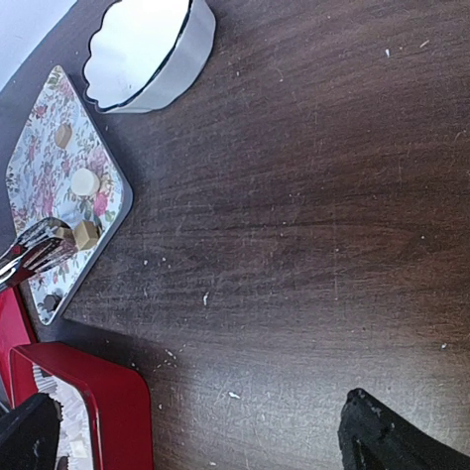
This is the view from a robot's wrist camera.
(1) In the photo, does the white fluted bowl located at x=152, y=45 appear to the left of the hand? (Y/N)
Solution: Y.
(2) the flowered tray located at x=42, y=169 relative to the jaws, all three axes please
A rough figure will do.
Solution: Left 21 cm, up 0 cm, forward 36 cm.
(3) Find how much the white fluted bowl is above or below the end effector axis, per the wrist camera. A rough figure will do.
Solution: Up 14 cm.
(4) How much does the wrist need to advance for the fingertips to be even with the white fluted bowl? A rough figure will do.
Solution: 27 cm.
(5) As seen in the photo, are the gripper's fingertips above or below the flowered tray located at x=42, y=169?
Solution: Below.
